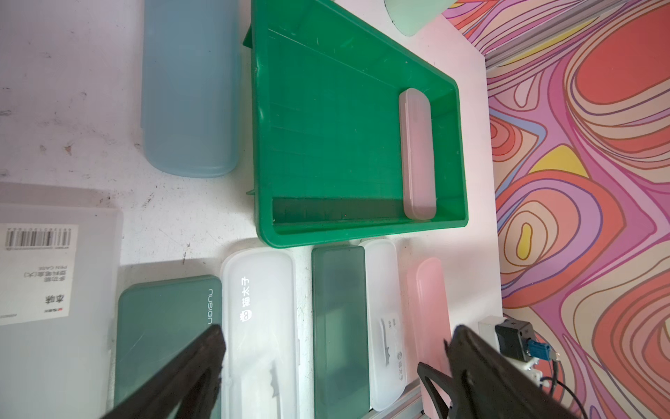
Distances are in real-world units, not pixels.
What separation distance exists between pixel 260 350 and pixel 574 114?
82.1 centimetres

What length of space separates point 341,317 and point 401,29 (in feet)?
1.555

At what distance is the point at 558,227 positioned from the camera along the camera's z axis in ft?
1.935

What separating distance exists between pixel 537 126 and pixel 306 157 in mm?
689

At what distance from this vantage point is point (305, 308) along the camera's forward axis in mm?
280

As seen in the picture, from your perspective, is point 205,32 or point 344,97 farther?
point 344,97

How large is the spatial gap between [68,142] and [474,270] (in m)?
0.666

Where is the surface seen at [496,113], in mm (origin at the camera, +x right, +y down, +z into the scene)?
(491, -265, 715)

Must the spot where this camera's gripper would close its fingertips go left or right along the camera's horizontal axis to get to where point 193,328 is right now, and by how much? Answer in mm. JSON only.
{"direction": "left", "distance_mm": 116}

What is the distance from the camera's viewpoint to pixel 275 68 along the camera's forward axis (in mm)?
273

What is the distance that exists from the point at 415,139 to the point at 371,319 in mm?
281

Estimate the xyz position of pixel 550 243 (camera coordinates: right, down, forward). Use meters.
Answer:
(0.552, 0.090, 0.601)

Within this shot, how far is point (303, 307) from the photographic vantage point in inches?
10.99

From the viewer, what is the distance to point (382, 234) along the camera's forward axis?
0.280 metres

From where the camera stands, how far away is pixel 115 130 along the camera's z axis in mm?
188

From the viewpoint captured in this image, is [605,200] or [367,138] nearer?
[367,138]

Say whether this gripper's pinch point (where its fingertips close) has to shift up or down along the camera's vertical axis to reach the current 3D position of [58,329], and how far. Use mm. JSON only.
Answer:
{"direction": "down", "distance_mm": 23}

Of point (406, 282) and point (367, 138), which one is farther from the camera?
point (406, 282)

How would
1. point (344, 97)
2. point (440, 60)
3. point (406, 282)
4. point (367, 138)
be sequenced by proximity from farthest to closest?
point (440, 60)
point (406, 282)
point (367, 138)
point (344, 97)

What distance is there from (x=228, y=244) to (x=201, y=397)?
0.539 feet

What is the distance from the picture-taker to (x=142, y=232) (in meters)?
0.194

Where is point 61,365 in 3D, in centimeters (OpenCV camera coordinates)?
(-17.5, 9.5, 14.9)

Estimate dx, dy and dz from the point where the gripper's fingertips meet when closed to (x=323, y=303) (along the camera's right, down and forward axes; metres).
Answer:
(-0.014, 0.054, 0.174)

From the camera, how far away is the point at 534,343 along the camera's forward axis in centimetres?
26.8

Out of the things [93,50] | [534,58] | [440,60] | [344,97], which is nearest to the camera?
[93,50]

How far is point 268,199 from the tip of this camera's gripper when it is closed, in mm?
130

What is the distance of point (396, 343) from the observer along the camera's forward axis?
1.182 ft
